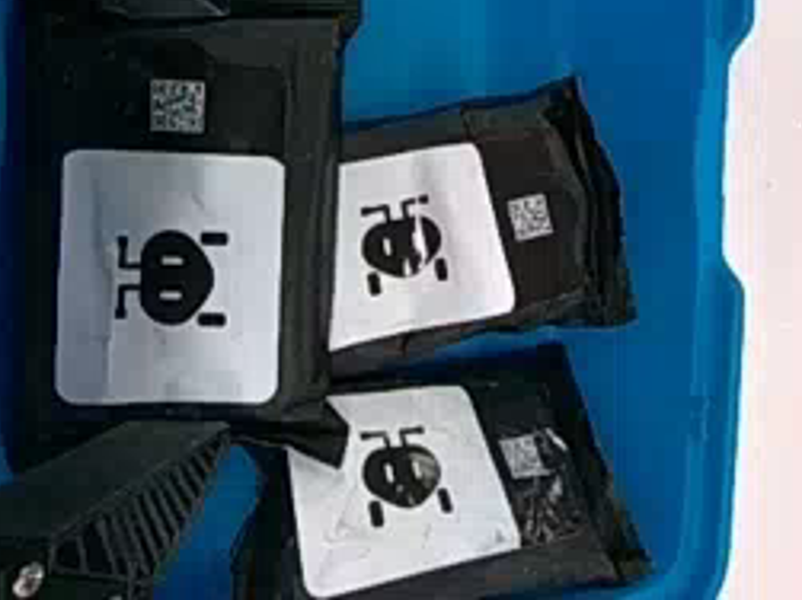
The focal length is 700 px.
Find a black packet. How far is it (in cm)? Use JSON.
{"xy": [480, 225], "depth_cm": 22.5}
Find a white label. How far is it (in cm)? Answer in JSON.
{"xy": [174, 215], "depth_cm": 18.3}
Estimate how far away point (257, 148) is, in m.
0.187
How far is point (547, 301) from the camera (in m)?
0.231
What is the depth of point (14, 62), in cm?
18.9
